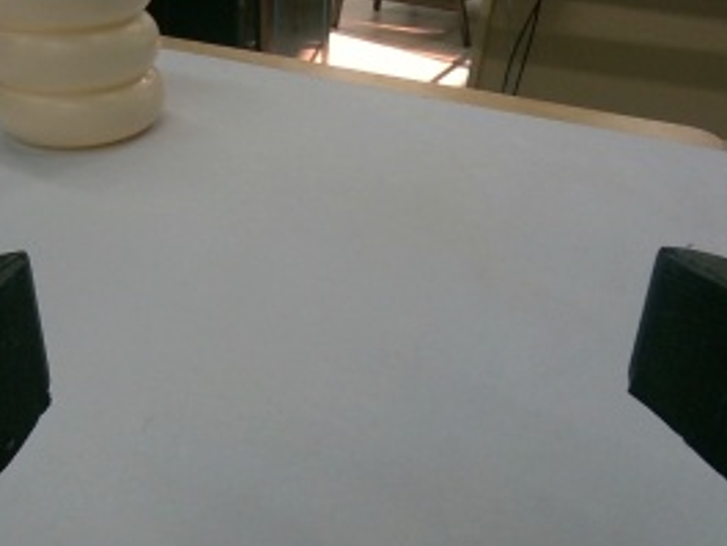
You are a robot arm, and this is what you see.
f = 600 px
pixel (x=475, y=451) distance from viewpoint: 7.1 in
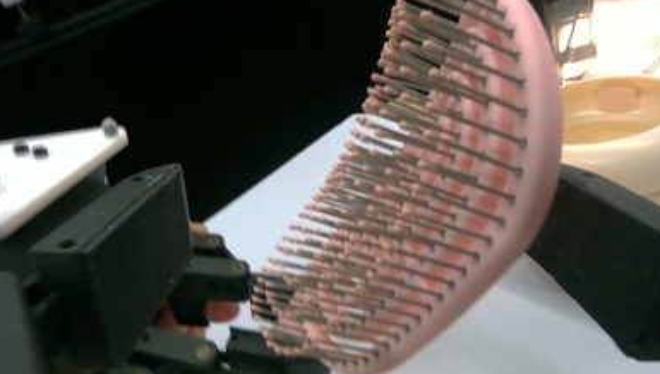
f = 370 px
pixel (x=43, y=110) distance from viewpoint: 37.4 in
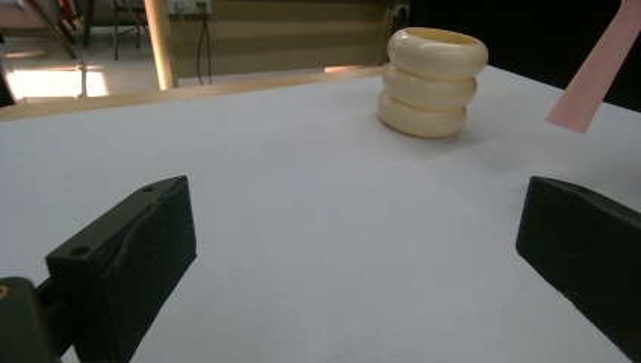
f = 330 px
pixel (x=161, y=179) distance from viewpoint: 10.3 in
